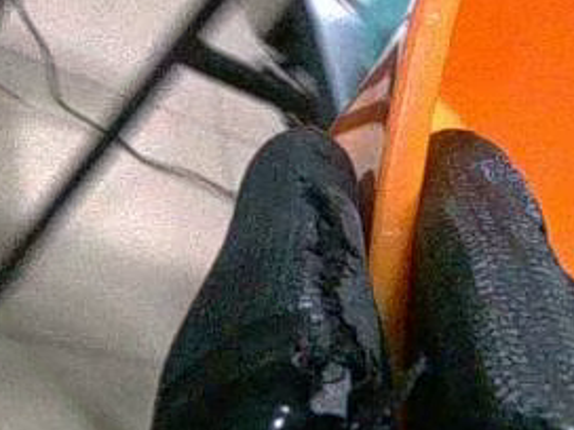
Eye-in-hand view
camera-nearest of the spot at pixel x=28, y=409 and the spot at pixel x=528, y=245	the spot at pixel x=528, y=245
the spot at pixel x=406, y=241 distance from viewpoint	8 cm
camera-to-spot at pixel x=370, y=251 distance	8 cm
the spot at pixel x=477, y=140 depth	8 cm
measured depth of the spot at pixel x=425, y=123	8 cm
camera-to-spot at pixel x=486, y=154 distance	8 cm
